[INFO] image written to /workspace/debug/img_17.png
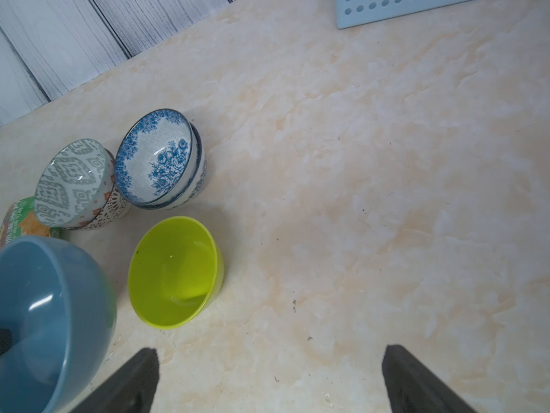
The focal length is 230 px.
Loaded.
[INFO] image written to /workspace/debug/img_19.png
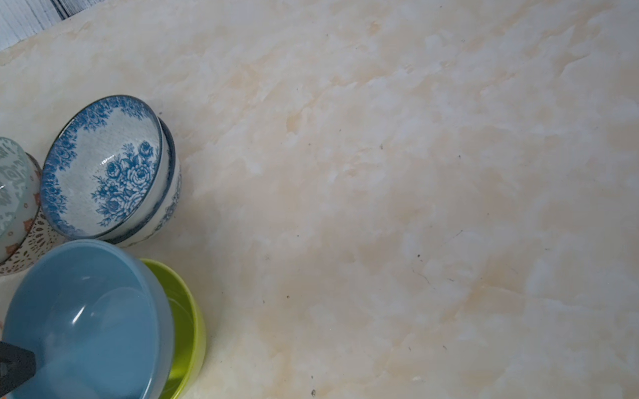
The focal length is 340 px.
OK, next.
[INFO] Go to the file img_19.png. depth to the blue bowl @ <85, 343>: 19.9 cm
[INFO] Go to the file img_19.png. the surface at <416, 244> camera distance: 25.9 cm
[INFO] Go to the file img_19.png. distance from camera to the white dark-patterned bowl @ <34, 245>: 25.1 cm
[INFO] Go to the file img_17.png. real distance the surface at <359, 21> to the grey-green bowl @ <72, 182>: 44.3 cm
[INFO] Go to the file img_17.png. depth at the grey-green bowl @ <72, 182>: 31.8 cm
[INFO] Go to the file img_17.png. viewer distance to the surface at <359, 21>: 31.6 cm
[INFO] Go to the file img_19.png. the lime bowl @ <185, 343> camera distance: 20.5 cm
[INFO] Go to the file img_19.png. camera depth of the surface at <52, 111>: 36.5 cm
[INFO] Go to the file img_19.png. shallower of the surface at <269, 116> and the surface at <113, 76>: The surface at <269, 116>
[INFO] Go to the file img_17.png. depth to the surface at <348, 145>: 28.2 cm
